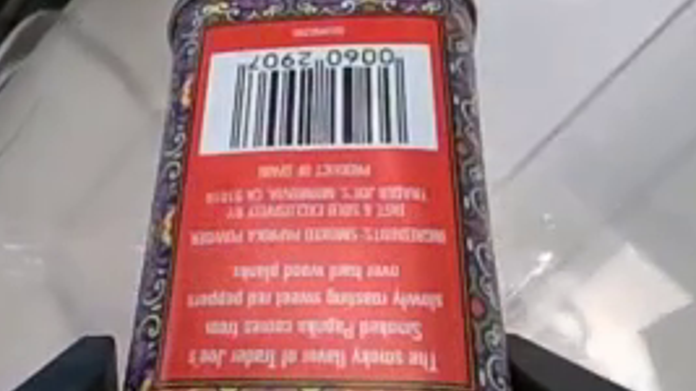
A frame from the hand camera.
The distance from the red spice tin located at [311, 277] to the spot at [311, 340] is 0.008 meters.
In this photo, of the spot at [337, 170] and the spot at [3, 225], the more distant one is the spot at [3, 225].
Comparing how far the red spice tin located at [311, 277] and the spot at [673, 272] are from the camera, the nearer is the red spice tin located at [311, 277].
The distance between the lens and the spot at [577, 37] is 0.389 meters.
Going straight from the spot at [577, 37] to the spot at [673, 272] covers 0.109 meters.
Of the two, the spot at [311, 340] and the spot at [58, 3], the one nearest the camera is the spot at [311, 340].
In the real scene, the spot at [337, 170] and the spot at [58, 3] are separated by 0.502 meters, point to point.
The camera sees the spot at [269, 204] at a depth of 0.101 meters.
